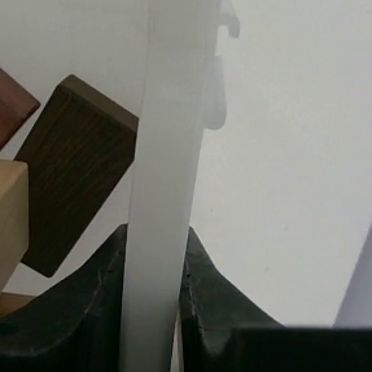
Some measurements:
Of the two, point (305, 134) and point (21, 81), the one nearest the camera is point (21, 81).
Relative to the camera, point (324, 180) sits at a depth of 481 millimetres.
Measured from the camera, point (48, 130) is 158 millimetres away.
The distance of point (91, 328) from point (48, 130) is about 93 millimetres.
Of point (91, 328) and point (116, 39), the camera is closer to point (91, 328).
